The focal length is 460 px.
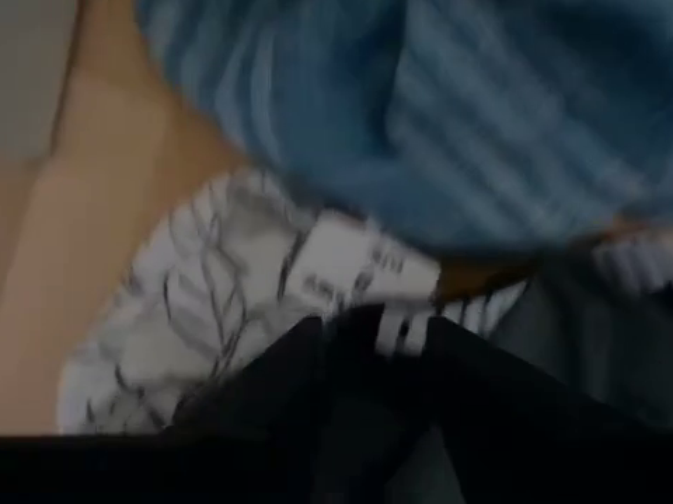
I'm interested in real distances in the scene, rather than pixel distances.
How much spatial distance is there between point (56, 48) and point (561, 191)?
6.72 inches

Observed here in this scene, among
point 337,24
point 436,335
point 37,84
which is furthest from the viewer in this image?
point 37,84

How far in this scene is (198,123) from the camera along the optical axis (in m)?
0.160

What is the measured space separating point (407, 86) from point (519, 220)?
2.07 inches

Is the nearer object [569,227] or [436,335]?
[436,335]

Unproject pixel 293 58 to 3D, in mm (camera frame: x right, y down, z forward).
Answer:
(-12, -53, 124)

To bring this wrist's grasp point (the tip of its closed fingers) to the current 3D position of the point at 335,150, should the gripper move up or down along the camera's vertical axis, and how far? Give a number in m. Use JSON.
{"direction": "up", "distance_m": 0.050}

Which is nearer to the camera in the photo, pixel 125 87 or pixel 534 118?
pixel 534 118

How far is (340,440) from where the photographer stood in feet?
0.358

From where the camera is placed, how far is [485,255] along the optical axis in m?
0.148

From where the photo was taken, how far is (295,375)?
73mm

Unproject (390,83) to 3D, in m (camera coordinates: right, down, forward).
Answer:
(0.015, -0.047, 0.125)

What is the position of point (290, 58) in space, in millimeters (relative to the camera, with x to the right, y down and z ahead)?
(-12, -53, 124)

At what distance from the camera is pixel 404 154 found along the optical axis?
131 millimetres

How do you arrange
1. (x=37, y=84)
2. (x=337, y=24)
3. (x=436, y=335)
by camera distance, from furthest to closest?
(x=37, y=84) → (x=337, y=24) → (x=436, y=335)

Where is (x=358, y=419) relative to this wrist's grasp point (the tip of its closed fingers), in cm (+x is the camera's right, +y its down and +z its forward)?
(-0.5, 2.1, 0.0)

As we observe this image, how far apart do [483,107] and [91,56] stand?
0.133 meters

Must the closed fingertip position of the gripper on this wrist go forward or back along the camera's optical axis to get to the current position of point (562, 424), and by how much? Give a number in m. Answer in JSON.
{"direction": "back", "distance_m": 0.051}

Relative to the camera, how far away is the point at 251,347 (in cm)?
12.3

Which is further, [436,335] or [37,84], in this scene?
[37,84]

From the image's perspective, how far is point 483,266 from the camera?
0.499 feet

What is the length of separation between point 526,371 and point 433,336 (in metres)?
0.025

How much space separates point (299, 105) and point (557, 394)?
0.320 ft

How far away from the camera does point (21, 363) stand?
0.165 m

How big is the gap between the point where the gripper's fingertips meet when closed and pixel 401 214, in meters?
0.044

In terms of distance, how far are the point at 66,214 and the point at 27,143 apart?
2.7cm

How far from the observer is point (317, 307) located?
12.4cm
